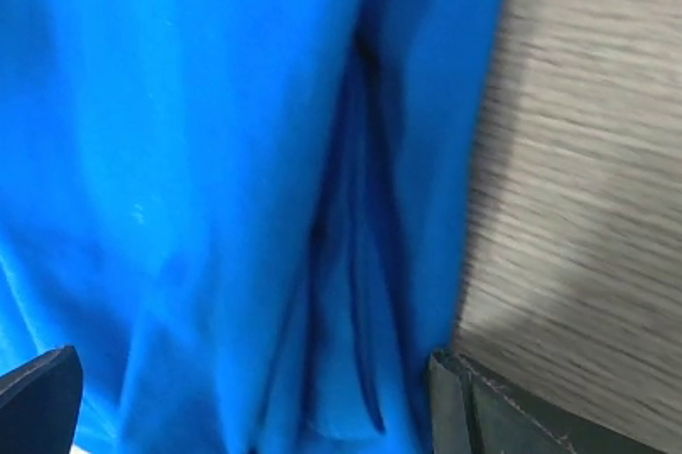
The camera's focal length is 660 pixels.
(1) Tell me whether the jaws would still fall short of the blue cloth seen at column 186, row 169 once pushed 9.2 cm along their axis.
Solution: no
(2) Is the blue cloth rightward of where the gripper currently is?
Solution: no
